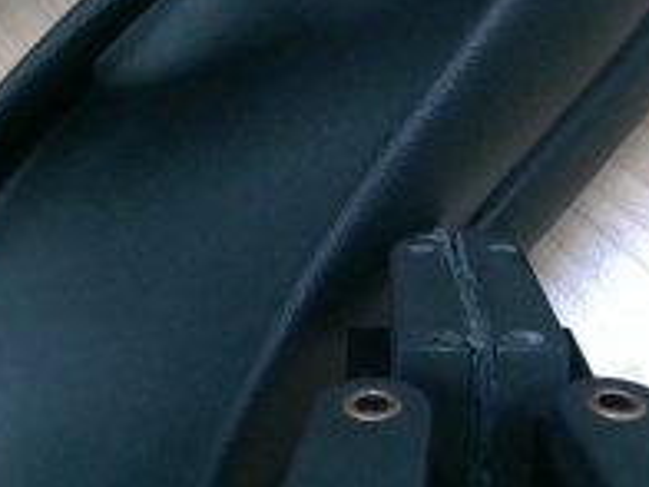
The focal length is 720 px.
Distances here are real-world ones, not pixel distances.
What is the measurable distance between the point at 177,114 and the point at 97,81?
2.3cm

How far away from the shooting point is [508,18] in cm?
9.9

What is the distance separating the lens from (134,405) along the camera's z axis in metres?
0.140

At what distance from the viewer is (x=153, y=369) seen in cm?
14.4

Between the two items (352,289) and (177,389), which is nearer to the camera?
(352,289)

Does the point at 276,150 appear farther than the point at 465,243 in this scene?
Yes

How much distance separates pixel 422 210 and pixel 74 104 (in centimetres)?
10.8

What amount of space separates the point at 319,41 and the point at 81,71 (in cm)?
5.8

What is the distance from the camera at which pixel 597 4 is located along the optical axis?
110 mm

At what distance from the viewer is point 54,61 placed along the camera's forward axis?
0.575ft

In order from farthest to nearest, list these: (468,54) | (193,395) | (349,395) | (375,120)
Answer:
(375,120)
(193,395)
(468,54)
(349,395)

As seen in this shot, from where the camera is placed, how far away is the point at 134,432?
13.5 centimetres

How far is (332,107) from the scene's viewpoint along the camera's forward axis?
0.533 ft

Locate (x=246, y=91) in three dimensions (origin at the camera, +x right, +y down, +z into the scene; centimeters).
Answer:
(-1.7, -3.5, 16.9)

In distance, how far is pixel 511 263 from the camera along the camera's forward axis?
0.094 metres

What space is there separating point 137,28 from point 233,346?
0.277ft

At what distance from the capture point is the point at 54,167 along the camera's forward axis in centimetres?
17.6

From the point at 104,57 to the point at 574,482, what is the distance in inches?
5.96

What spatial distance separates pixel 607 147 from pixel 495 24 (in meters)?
0.052

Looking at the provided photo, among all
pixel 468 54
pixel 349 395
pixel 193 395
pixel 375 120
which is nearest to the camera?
pixel 349 395

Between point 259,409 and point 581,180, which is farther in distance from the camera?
point 581,180

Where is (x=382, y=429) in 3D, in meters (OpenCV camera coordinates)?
(0.006, 0.018, 0.068)

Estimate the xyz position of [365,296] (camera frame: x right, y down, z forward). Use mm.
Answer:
(6, 8, 108)
